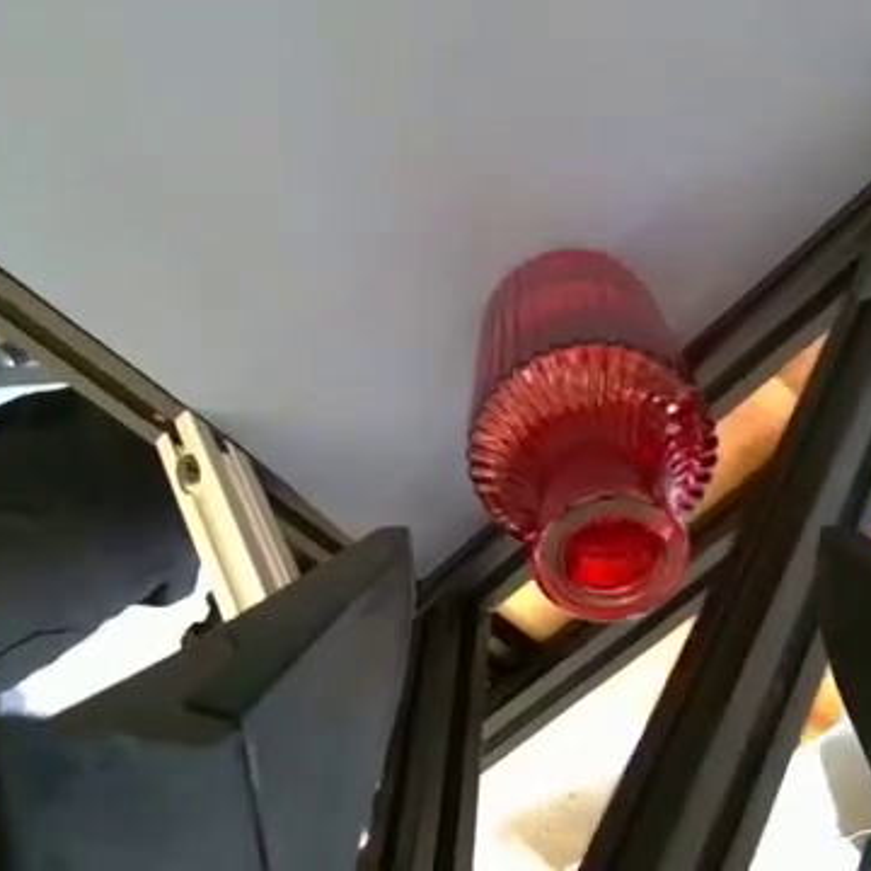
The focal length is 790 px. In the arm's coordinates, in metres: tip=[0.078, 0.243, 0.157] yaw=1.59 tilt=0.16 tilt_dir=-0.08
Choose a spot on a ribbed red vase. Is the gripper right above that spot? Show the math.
Ribbed red vase: pixel (586, 448)
Going straight down, the gripper lands at: (599, 328)
Error right in the picture: about -0.003 m
Error up in the picture: about -0.017 m
Picture right, in the arm's axes = (cos(yaw), sin(yaw)) = (cos(1.59), sin(1.59)) = (-0.019, 1.000)
Picture up, in the arm's axes = (-sin(yaw), cos(yaw)) = (-1.000, -0.019)
Move = error right * picture right + error up * picture up = -0.003 * (-0.019, 1.000) + (-0.017) * (-1.000, -0.019) = (0.017, -0.003) m
Target = tip + move = (0.078, 0.243) + (0.017, -0.003) = (0.095, 0.240) m
Distance to move = sqrt(0.017^2 + (-0.003)^2) = 0.017 m
Lined up (within 0.02 m)? 0.017 < 0.02, so yes
